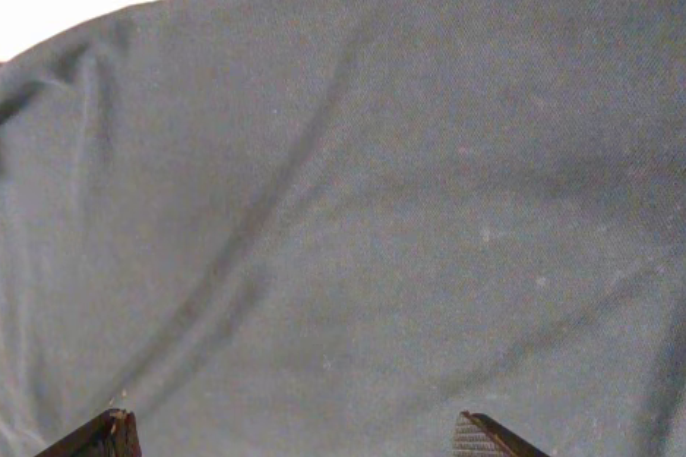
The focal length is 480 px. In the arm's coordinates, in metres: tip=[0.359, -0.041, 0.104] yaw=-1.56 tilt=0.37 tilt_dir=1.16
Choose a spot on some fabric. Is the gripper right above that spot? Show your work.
Fabric: at (297, 224)
Going straight down, the gripper lands at: (389, 271)
Offset right in the image ≈ -0.042 m
Offset up in the image ≈ 0.016 m
Image right, in the arm's axes = (cos(yaw), sin(yaw)) = (cos(-1.56), sin(-1.56)) = (0.011, -1.000)
Image up, in the arm's axes = (-sin(yaw), cos(yaw)) = (1.000, 0.011)
Move = offset right · image right + offset up · image up = -0.042 · (0.011, -1.000) + 0.016 · (1.000, 0.011) = (0.016, 0.042) m
New position = tip + move = (0.359, -0.041) + (0.016, 0.042) = (0.375, 0.001) m
Distance to move = √(0.016² + 0.042²) = 0.045 m
Lined up (within 0.02 m)? 0.045 ≥ 0.02, so no
